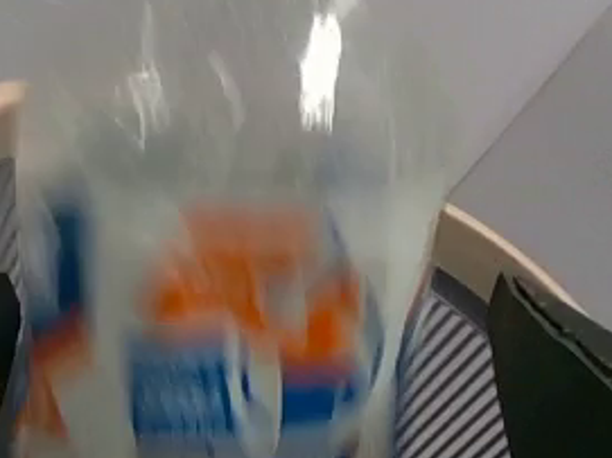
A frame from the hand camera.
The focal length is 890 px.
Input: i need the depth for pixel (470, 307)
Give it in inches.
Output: 13.3 in.
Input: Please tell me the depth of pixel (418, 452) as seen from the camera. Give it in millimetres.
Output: 356 mm.
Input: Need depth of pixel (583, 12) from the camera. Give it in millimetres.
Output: 588 mm.
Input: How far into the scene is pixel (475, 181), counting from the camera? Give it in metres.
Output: 0.638 m.
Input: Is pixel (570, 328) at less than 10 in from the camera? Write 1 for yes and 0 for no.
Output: 1
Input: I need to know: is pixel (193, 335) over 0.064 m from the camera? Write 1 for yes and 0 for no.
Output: 1
